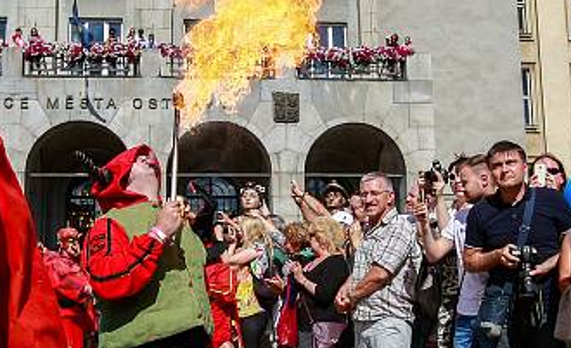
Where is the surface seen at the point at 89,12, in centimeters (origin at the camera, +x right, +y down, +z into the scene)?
(-593, -484, 2348)

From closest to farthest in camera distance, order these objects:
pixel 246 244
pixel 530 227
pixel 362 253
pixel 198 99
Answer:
pixel 530 227, pixel 362 253, pixel 246 244, pixel 198 99

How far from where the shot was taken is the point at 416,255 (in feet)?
22.3

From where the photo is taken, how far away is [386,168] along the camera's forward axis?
72.1 feet

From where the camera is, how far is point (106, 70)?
63.5ft

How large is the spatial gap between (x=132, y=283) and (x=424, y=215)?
3416mm

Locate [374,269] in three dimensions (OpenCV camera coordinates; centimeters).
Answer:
(74, 80, 658)

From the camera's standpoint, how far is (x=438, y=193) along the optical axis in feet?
23.9

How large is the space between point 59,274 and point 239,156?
15.5m

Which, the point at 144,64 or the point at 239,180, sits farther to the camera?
the point at 239,180

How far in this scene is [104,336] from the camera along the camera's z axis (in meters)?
3.97

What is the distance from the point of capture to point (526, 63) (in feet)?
115

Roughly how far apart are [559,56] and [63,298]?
30.8 metres

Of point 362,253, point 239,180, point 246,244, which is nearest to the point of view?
point 362,253

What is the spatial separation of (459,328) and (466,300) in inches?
9.8

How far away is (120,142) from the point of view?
68.1 feet

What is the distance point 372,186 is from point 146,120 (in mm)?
12781

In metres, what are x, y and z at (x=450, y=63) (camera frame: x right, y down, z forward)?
(5.28, -3.54, 25.61)

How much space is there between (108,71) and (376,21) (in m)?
9.45

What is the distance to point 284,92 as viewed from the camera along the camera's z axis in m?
19.6

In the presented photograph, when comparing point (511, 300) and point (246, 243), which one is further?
point (246, 243)

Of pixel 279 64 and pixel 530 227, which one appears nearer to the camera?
pixel 530 227

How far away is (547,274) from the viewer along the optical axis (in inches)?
222
